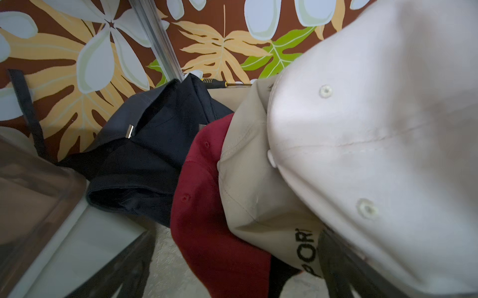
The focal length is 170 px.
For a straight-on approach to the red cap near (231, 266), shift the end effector 0.4 cm to the left and 1.9 cm down.
